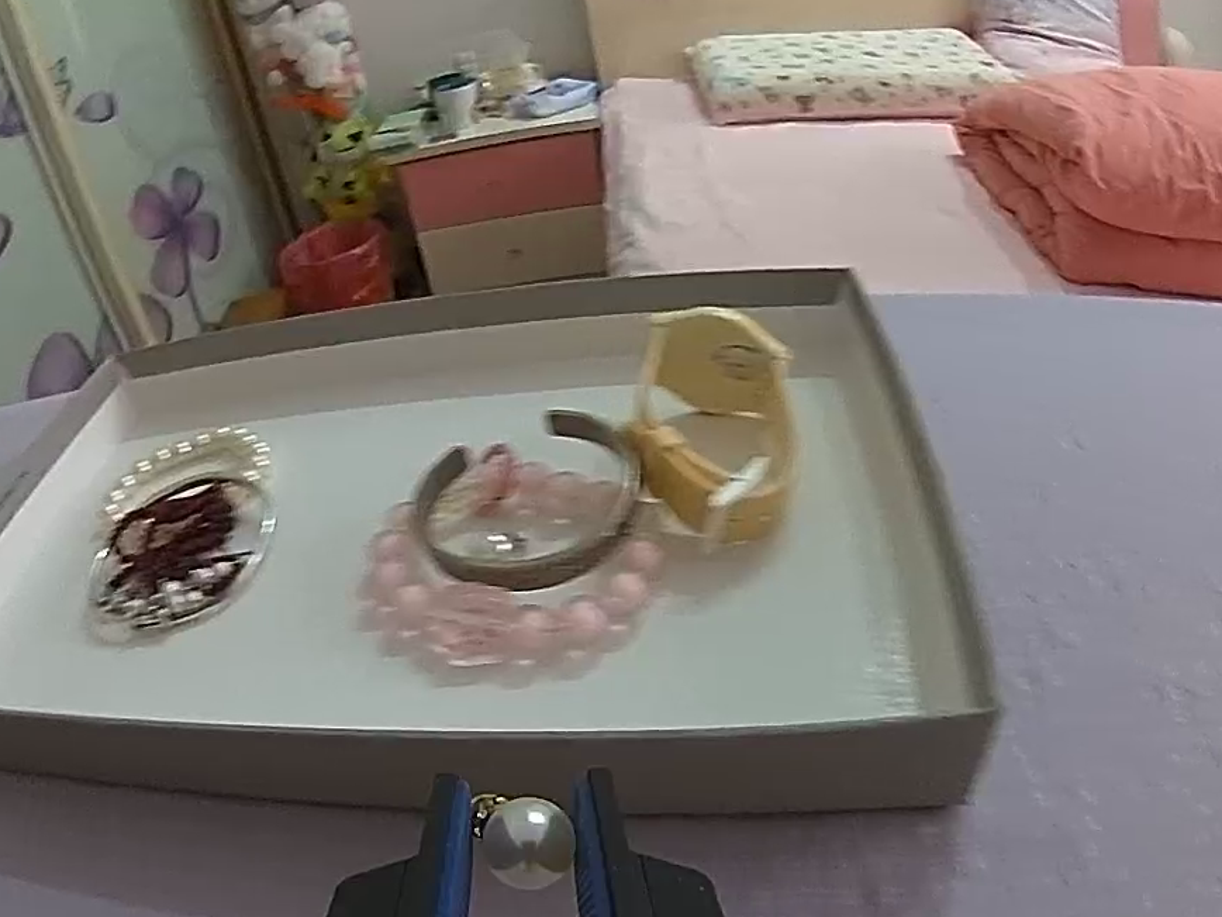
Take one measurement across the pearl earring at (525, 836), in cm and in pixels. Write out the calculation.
Physical size ≈ 1.4 cm
Endpoints: (525, 796), (525, 889)
Size in the image = 889 - 796 = 93 px
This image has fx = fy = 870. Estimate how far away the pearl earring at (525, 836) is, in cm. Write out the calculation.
Depth = focal length * physical size / size in the image = 870 * 1.4 / 93 = 13.1 cm
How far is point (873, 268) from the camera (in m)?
0.992
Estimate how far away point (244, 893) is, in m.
0.192
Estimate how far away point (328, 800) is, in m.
0.202
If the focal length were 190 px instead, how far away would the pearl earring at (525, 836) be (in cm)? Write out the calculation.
Depth = focal length * physical size / size in the image = 190 * 1.4 / 93 = 2.9 cm
